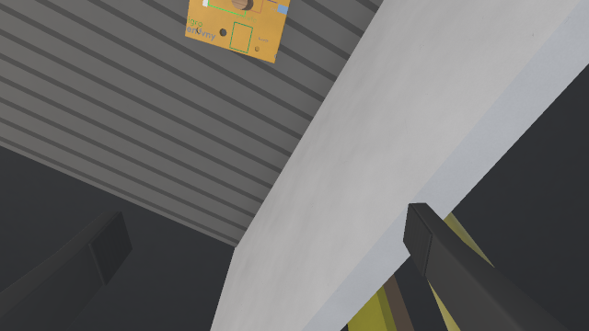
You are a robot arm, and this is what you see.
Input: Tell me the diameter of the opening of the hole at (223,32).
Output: 1.0 cm
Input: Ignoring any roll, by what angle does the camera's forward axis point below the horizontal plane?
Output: 65 degrees
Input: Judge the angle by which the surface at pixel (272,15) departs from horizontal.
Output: 0 degrees
